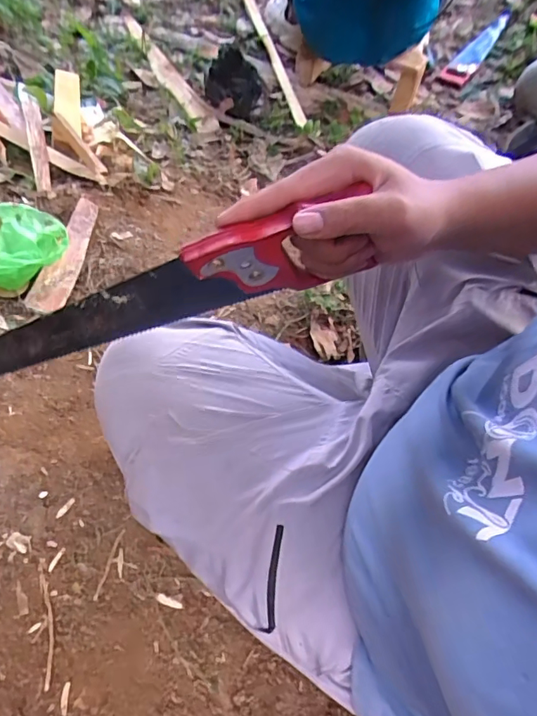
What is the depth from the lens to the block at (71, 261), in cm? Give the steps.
Edge pixels: (97, 205), (37, 313)
Real span parallel to the image plane ≈ 21.5 cm
Apparent span = √((97 − 37)² + (313 − 205)²) = 124 px
Focal length ≈ 500 px
Distance = focal length × real span ÷ apparent span = 500 × 21.5 ÷ 124 = 86.7 cm
